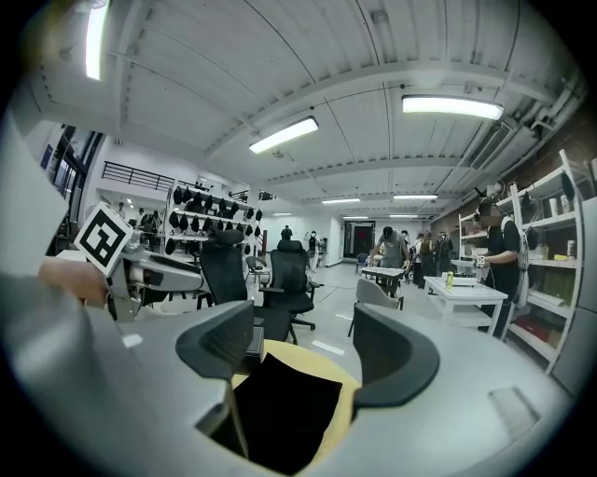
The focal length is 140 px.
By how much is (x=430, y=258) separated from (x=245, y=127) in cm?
484.8

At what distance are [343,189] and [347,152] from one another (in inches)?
71.90

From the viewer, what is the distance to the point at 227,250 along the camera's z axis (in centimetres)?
112.6

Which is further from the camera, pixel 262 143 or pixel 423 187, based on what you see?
pixel 423 187

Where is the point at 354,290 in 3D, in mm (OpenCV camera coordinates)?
(1295, 1385, 3212)

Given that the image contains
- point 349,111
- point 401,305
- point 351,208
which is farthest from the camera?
point 351,208

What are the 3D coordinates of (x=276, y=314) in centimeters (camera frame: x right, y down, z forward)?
(-22.9, 71.2, 113.4)

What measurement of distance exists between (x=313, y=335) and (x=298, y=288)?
620 mm

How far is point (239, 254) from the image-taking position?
1286 mm

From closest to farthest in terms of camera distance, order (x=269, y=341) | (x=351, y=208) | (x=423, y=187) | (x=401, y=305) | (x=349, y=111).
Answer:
(x=269, y=341) < (x=401, y=305) < (x=349, y=111) < (x=423, y=187) < (x=351, y=208)

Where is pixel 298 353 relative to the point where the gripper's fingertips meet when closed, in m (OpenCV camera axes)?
(-0.008, 0.361, 0.293)

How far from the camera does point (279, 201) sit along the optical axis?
508.7 centimetres

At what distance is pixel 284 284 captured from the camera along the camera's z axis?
1757 mm

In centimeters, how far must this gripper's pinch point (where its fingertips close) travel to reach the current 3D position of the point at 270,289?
130.0

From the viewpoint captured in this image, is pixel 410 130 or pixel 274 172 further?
pixel 274 172

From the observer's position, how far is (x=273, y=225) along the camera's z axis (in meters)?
5.36

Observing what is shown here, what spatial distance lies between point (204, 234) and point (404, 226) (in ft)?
18.70

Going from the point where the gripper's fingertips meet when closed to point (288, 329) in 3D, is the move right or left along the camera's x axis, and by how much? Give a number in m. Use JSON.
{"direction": "left", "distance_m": 0.102}

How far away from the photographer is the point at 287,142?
2.29 meters

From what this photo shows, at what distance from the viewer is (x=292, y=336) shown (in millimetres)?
1411

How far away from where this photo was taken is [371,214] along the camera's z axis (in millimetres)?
4490

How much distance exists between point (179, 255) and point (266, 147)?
233.1cm

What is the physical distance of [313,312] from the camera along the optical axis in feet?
6.75

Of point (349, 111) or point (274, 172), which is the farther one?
point (274, 172)

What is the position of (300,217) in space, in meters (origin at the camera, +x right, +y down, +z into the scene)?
(-0.055, -0.594, 4.935)

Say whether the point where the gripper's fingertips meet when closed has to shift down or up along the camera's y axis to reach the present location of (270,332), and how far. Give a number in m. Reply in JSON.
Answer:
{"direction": "down", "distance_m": 0.651}

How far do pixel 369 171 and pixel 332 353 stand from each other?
3.48 m
